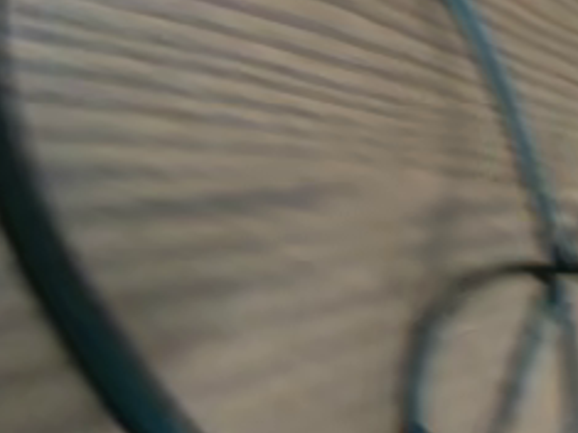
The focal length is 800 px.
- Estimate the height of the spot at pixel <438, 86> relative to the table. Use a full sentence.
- Relative to the table, the height of the spot at pixel <438, 86> is 0.0 cm.
